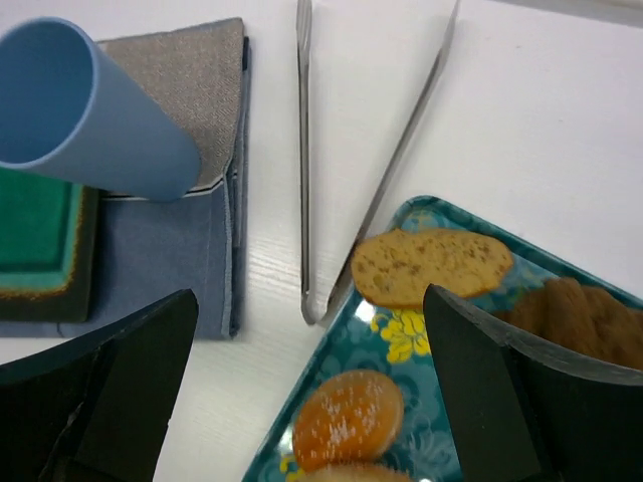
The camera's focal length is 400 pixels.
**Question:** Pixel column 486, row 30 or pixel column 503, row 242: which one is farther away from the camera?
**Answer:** Pixel column 486, row 30.

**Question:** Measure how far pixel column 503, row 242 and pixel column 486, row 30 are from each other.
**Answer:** That's roughly 18.3 centimeters.

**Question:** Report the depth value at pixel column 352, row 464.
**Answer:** It's about 21.6 centimeters away.

